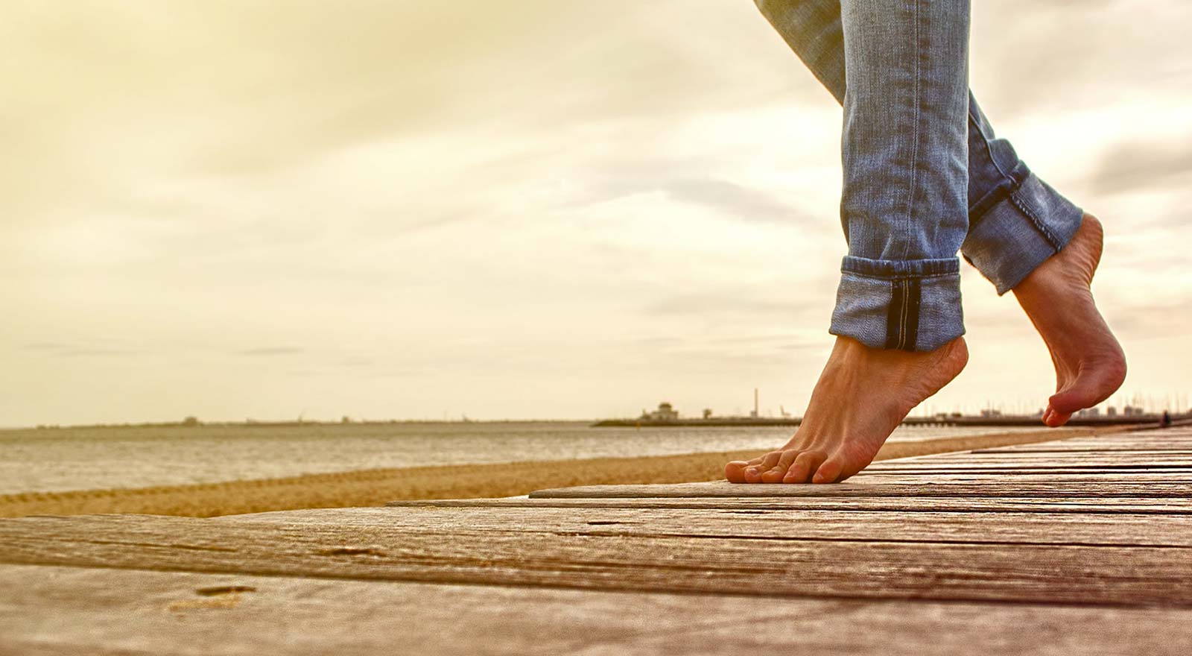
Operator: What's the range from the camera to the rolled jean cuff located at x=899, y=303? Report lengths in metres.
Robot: 1.267 m
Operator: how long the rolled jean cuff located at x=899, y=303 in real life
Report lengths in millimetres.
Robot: 120 mm
